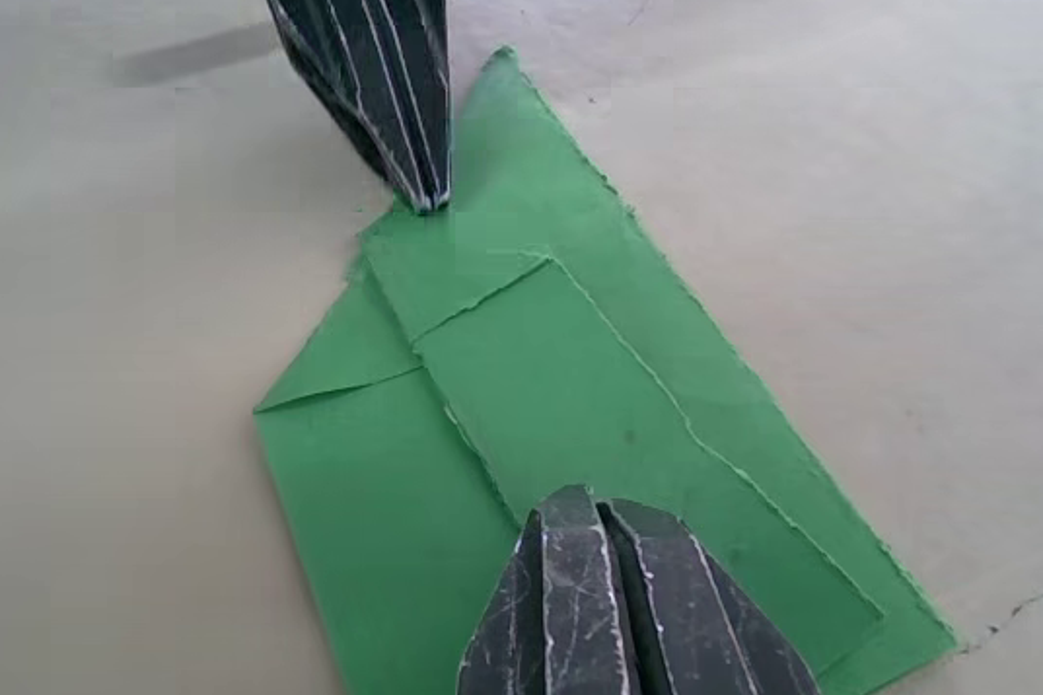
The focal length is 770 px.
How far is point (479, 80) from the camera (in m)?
0.168
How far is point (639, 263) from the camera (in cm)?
13.6
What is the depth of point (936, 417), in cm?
11.7
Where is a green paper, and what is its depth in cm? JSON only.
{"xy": [559, 361], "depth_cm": 12.5}
